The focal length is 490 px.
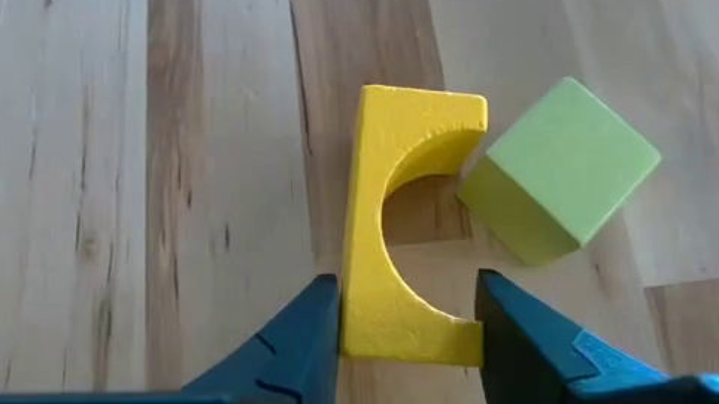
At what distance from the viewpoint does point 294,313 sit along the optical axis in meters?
0.083

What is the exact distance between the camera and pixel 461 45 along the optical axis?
0.500ft

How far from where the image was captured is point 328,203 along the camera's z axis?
0.135m

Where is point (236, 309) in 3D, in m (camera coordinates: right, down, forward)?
(-0.032, 0.028, 0.126)

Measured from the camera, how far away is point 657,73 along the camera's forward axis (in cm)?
15.2

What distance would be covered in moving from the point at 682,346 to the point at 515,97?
3.26 inches

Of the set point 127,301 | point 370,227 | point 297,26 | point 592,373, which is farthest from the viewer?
point 297,26

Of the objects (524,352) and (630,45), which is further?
(630,45)

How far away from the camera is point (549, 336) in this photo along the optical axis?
0.243 feet

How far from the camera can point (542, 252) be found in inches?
4.76

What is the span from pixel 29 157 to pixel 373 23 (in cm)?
10.9

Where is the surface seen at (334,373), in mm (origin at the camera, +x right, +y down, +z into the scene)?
(-5, 35, 99)

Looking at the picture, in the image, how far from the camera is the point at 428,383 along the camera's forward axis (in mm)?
122

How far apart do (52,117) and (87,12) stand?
0.036m

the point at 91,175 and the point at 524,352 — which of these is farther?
the point at 91,175

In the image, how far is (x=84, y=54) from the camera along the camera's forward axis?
14.6 centimetres

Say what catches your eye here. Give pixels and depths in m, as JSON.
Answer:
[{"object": "green cube", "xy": [560, 167], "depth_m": 0.109}, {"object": "yellow arch block", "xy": [369, 240], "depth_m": 0.101}]
